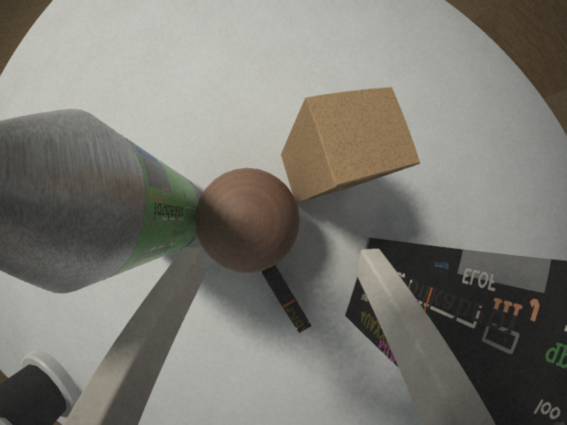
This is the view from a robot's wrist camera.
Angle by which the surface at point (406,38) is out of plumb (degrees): 90
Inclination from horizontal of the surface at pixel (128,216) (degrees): 90
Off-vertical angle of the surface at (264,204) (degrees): 67
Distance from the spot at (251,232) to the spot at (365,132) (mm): 73
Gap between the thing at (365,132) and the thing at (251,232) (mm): 6
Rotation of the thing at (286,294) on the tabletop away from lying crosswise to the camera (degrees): 61
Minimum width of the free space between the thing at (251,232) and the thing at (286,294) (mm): 6
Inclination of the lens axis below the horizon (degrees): 83
